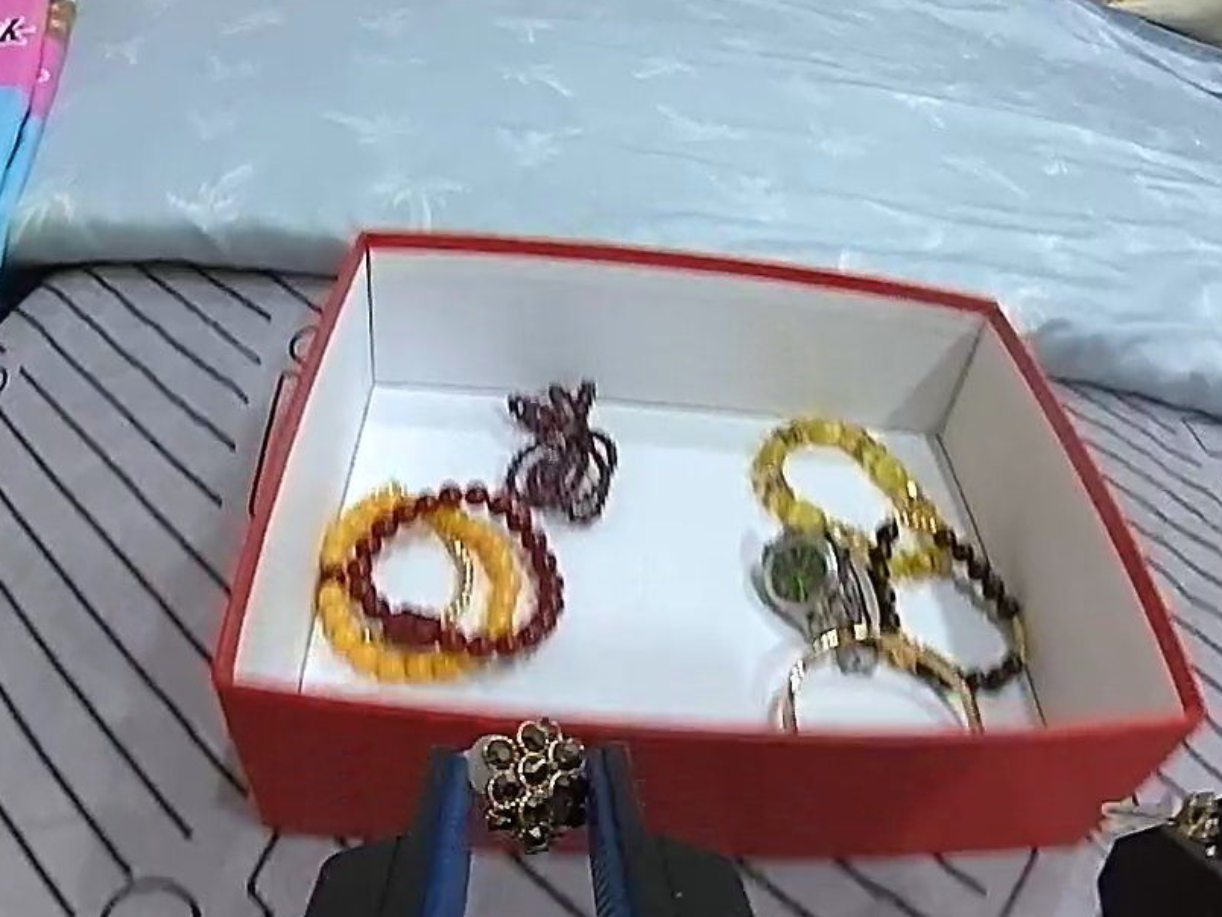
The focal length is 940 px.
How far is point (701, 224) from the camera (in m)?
0.374
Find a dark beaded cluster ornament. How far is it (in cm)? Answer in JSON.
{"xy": [525, 762], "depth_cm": 13.2}
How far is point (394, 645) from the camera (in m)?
0.253
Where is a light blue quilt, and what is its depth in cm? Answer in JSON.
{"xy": [678, 55], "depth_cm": 53.2}
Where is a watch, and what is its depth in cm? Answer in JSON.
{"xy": [806, 583], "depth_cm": 26.9}
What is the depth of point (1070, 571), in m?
0.247
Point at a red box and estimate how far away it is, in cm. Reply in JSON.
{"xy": [710, 794], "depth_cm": 19.2}
